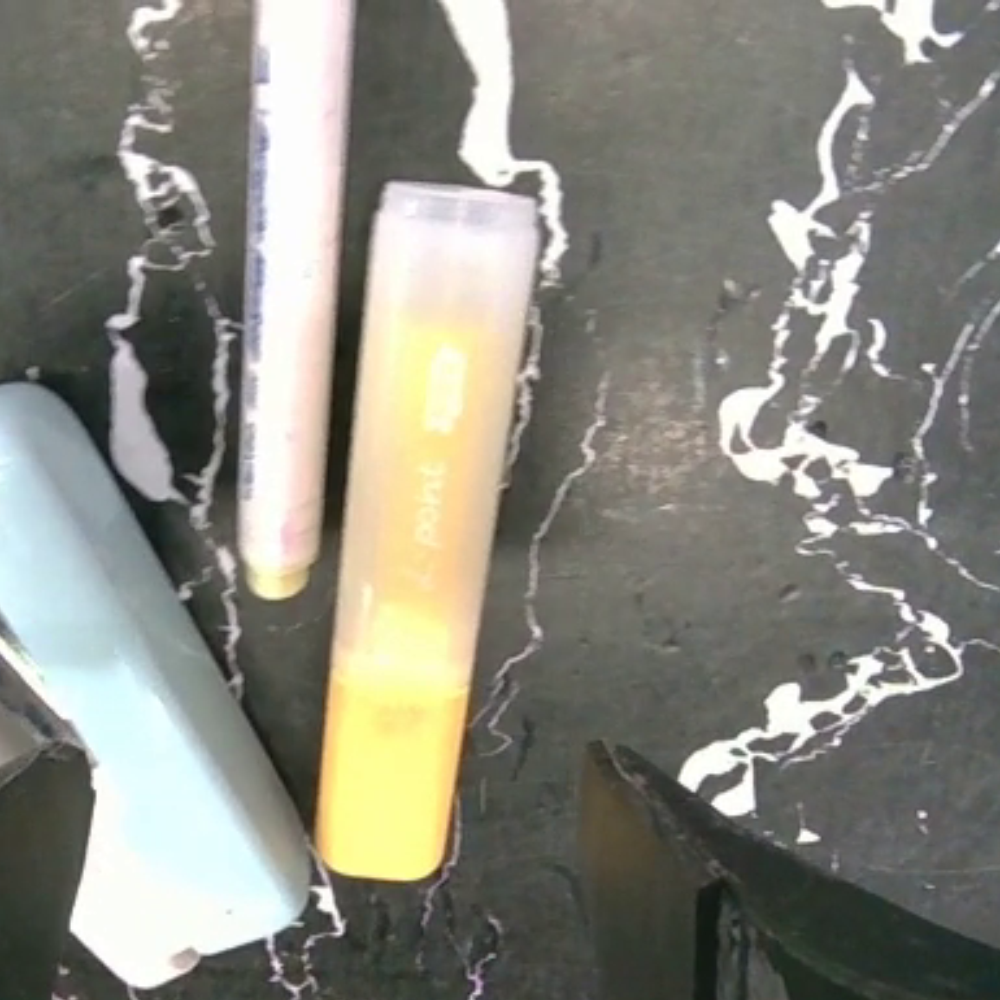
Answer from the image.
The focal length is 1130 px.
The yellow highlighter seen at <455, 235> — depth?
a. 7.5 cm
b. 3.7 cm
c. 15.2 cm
c
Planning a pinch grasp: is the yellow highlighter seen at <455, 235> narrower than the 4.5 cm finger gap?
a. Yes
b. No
a
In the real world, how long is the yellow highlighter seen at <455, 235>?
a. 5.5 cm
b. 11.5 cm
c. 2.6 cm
b
